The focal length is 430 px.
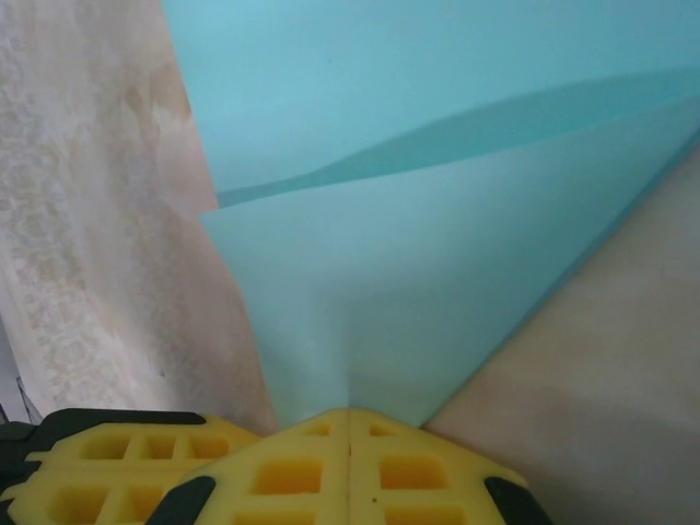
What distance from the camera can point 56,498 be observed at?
86mm

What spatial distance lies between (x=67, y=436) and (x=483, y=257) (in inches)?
4.19

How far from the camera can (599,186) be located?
5.0 centimetres

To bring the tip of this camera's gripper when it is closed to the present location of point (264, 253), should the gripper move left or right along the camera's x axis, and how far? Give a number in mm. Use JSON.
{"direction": "left", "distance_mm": 20}

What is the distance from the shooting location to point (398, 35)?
63 mm

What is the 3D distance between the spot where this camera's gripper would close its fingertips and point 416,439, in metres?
0.022

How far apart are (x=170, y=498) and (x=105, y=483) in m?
0.043

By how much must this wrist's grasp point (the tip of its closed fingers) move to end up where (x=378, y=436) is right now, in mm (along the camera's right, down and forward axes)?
(5, -5, -16)

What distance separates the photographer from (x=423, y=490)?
2.37 inches

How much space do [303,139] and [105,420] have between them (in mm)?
92

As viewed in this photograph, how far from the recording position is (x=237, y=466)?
6.7 cm

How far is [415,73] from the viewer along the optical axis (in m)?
0.062

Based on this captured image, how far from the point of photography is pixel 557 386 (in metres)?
0.060

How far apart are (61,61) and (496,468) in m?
0.186

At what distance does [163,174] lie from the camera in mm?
123

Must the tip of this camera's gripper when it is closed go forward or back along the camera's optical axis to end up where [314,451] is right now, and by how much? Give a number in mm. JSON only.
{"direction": "back", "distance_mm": 22}

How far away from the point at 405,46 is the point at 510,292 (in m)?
0.039

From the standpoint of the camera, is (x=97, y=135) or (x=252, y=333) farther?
(x=97, y=135)

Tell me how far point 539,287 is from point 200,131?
8.5 cm

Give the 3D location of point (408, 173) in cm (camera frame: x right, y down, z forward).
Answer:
(0.9, -1.5, 6.7)

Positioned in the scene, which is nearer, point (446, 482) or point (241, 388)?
point (446, 482)

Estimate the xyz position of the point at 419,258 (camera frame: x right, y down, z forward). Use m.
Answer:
(0.011, -0.001, 0.069)

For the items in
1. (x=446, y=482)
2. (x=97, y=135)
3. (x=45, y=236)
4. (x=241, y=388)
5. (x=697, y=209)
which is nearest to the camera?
(x=697, y=209)

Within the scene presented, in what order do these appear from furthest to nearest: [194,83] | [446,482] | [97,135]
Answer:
[97,135] → [194,83] → [446,482]

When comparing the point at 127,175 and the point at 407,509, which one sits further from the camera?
the point at 127,175

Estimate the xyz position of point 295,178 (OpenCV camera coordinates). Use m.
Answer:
(-0.011, -0.017, 0.085)

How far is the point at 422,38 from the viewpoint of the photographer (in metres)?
0.060
